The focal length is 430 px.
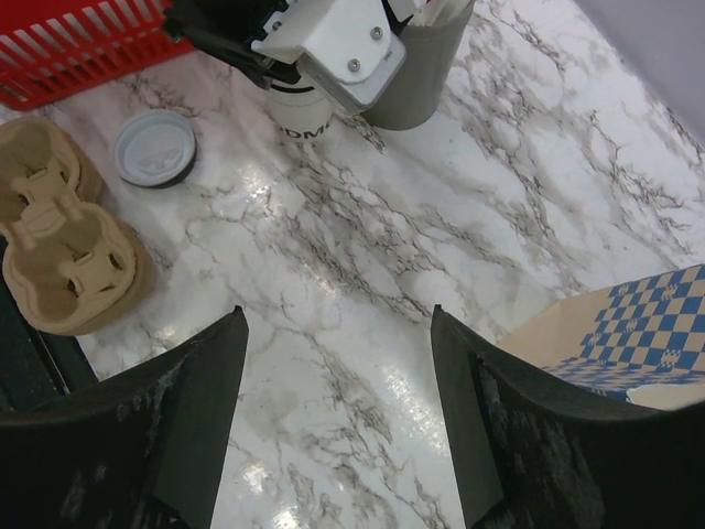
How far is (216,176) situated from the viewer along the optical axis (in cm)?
47.8

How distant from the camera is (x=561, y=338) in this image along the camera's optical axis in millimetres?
385

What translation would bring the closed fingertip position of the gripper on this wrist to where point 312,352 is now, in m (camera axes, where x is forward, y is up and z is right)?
(0.290, -0.067, -0.038)

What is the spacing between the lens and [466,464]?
4.18 inches

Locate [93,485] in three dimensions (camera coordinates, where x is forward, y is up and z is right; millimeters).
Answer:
(63, -32, -39)

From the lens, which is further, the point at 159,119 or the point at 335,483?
the point at 159,119

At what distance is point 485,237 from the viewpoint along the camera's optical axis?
47.4cm

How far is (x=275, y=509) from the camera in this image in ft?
1.329

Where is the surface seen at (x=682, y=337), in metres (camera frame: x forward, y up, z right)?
(0.248, -0.041, 0.189)

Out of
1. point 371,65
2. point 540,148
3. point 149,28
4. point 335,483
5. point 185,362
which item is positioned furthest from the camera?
point 540,148

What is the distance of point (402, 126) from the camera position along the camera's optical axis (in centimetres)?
49.2

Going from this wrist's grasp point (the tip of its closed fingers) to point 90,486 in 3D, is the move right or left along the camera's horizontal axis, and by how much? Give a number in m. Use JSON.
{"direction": "left", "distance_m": 0.033}

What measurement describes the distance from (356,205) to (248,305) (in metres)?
0.158

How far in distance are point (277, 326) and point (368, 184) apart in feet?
0.604

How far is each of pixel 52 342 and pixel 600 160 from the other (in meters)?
0.632

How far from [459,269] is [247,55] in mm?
309

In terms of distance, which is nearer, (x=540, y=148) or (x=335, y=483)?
(x=335, y=483)

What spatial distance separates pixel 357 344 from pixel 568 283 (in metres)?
0.238

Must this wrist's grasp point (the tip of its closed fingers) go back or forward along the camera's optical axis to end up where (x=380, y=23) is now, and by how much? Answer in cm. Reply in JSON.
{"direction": "forward", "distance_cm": 5.8}

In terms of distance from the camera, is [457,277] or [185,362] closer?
[185,362]

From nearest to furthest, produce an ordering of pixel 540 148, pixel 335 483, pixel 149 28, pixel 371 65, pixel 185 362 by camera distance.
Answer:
pixel 185 362, pixel 371 65, pixel 335 483, pixel 149 28, pixel 540 148

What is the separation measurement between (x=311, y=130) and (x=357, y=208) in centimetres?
9.6

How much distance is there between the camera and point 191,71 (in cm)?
50.7

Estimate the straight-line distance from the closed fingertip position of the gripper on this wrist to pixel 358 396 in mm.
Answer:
303

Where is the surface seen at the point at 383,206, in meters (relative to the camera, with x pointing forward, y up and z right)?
(0.478, 0.066, 0.031)

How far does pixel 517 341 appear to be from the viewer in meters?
0.438

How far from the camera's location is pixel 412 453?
1.380 ft
